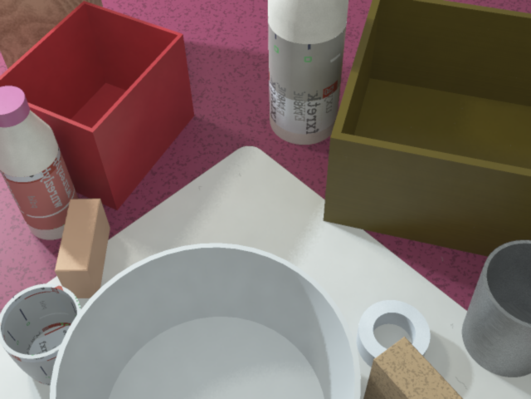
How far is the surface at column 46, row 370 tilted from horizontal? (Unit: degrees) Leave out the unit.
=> 88
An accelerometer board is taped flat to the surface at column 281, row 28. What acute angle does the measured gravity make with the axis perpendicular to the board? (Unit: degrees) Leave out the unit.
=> 90
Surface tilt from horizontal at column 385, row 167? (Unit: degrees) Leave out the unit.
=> 90
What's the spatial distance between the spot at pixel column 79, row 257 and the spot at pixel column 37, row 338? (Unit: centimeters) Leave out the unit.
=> 7.2
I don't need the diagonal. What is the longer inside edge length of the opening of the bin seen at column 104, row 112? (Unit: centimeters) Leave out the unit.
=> 12.7
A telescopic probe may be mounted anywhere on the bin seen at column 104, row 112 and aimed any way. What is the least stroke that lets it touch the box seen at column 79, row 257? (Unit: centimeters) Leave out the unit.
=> 2.1
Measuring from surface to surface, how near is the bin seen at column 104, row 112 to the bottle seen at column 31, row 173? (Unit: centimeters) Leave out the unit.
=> 0.7
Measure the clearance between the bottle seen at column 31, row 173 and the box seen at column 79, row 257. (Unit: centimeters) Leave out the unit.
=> 0.6
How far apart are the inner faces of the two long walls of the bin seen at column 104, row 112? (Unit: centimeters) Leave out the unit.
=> 10.3
